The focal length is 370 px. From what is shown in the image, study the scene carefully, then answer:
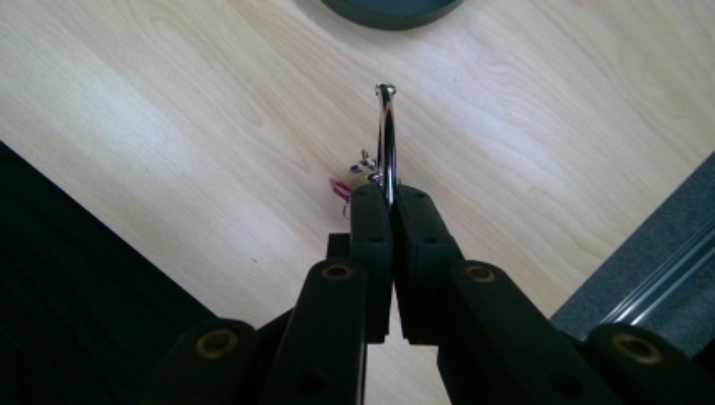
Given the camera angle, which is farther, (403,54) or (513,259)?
(513,259)

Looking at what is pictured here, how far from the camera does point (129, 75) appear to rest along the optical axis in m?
0.26

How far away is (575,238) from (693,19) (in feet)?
0.62

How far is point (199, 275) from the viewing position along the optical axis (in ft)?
0.93

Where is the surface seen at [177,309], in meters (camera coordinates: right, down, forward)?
(-0.141, 0.085, 0.288)

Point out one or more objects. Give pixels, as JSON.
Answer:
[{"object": "thin silver metal key ring", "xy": [387, 134]}]

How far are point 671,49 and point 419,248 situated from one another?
336 mm

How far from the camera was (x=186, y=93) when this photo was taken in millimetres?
266

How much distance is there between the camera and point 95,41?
0.847 feet

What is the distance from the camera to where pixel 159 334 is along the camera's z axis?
289 mm

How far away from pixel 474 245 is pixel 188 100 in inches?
9.66

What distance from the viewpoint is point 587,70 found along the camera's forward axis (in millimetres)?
282

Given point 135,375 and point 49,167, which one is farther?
point 135,375

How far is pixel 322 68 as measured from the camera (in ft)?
0.89

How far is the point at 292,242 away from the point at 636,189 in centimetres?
28.2

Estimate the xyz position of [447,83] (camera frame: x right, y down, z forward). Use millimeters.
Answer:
(69, -90, 277)

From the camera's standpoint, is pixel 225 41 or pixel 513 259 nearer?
pixel 225 41

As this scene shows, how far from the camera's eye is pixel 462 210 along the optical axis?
0.29 meters
